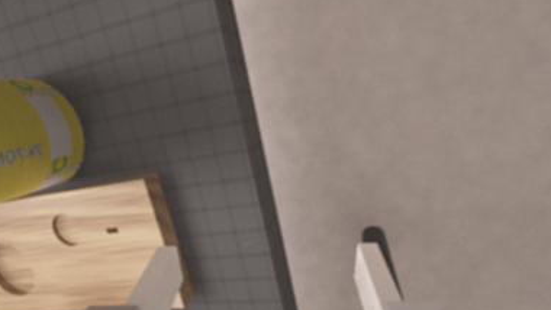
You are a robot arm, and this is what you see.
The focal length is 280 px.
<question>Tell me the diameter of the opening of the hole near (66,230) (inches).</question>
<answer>1 in</answer>
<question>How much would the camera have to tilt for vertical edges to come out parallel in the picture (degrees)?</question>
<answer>71°</answer>
